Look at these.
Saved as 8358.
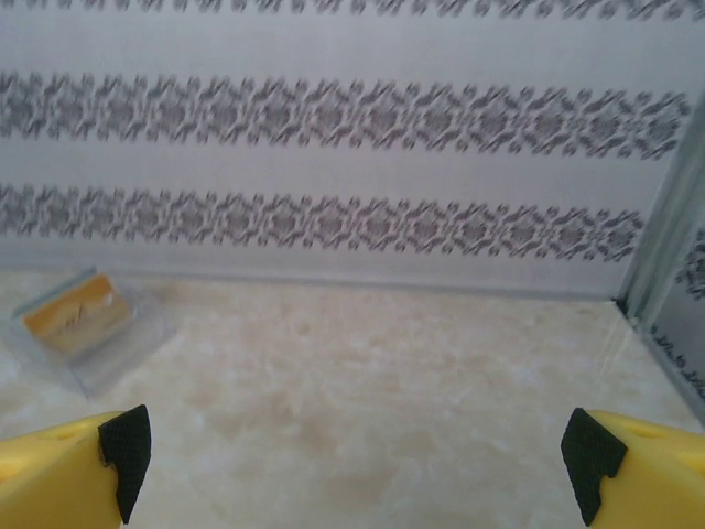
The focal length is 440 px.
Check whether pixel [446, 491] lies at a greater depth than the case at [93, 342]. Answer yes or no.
No
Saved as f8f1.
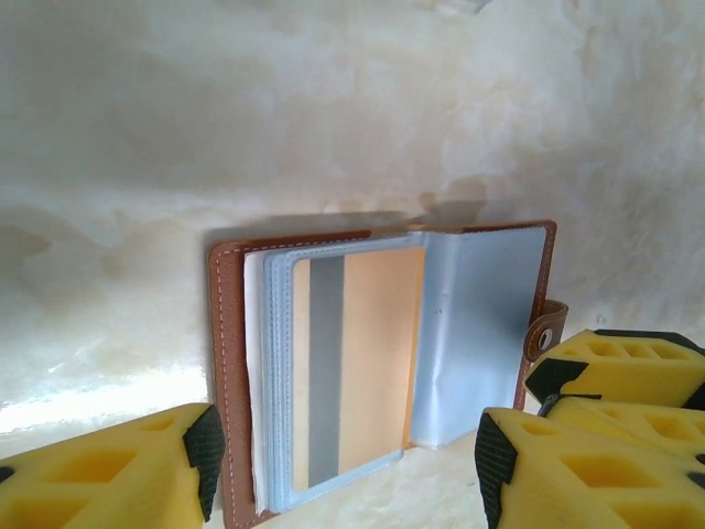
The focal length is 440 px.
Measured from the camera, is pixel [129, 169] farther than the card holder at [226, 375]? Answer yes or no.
No
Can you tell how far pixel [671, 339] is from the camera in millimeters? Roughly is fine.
168 mm
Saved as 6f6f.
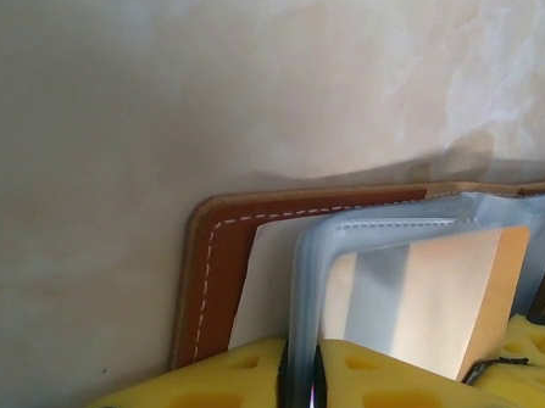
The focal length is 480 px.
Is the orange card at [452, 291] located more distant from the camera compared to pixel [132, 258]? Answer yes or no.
Yes
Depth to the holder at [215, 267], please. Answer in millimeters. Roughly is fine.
77 mm
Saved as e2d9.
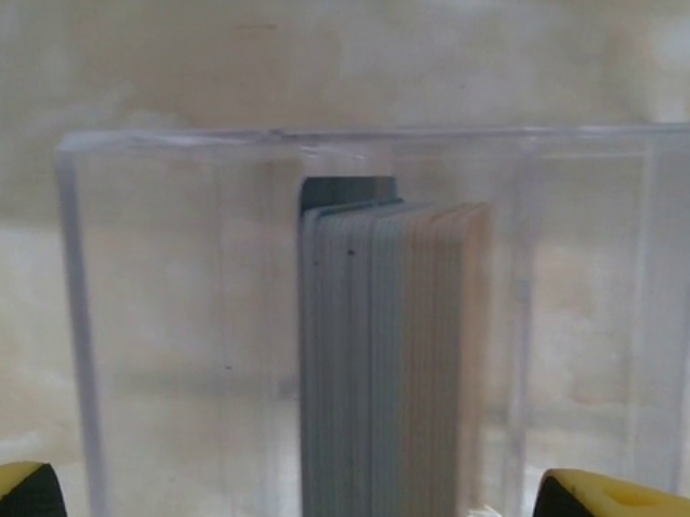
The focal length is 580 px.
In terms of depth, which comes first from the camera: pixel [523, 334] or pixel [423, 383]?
Pixel [423, 383]
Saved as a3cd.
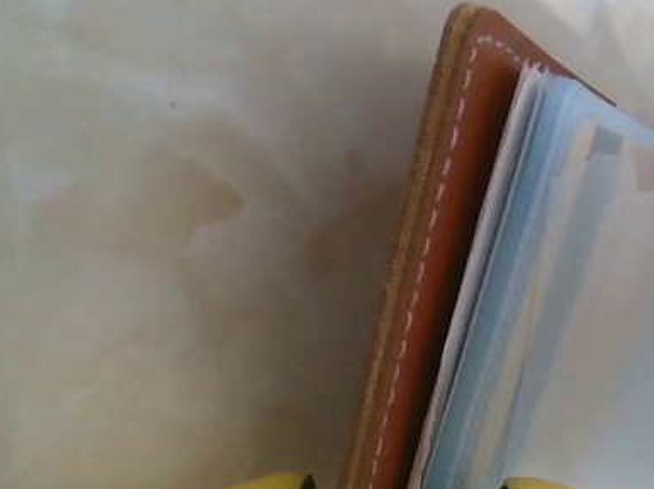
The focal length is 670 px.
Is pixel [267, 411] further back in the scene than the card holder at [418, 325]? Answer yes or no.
Yes
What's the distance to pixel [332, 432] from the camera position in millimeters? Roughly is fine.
110 mm
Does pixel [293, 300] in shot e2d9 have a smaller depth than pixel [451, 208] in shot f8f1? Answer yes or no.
Yes
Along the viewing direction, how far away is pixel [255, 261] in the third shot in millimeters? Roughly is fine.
81 mm
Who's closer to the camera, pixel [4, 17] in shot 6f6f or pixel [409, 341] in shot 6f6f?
Pixel [4, 17] in shot 6f6f
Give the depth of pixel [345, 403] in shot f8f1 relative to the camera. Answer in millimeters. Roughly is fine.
158 mm
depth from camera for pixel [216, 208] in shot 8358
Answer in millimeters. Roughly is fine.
547 mm
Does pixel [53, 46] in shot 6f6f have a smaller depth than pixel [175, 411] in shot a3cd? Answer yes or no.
Yes
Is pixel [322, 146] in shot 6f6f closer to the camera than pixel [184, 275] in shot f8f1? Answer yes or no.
Yes
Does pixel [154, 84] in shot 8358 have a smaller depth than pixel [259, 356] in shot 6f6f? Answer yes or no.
No
